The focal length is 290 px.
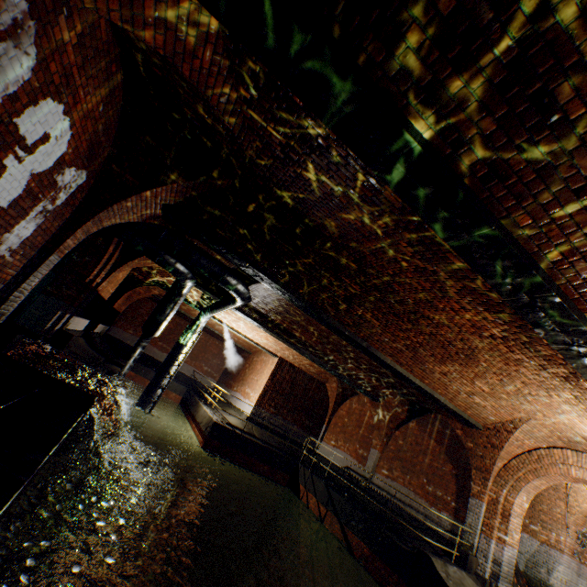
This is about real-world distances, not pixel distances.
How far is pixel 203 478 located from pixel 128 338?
14.2 metres

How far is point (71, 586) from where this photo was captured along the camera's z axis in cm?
852

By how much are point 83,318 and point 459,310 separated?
1327cm

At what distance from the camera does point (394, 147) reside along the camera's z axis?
2.82 meters

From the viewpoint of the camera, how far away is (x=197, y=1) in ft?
8.29

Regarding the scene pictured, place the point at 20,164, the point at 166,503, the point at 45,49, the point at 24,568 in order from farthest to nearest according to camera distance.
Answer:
the point at 166,503, the point at 24,568, the point at 20,164, the point at 45,49

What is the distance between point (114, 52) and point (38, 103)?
128 centimetres

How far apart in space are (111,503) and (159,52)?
16786 millimetres

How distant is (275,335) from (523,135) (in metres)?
10.9

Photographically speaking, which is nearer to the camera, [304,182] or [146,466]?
[304,182]

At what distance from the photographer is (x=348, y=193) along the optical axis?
4.06 meters

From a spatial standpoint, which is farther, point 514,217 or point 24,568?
point 24,568

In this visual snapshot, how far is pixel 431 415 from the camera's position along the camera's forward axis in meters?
13.2

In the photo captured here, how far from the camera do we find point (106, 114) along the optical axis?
15.2 feet

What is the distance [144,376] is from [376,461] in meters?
16.5

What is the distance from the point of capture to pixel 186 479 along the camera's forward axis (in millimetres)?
12680

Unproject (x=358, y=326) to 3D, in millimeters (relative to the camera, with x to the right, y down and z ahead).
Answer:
(1741, 901, 7902)

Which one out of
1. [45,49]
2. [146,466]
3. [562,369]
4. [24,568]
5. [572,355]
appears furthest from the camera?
[146,466]

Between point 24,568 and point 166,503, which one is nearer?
point 24,568

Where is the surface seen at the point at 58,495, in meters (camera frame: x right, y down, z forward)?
(-9.00, 7.74, 11.23)

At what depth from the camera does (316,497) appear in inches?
500

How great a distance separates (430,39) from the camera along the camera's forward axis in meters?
2.23

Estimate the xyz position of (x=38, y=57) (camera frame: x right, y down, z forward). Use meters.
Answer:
(-2.60, -2.41, 3.00)
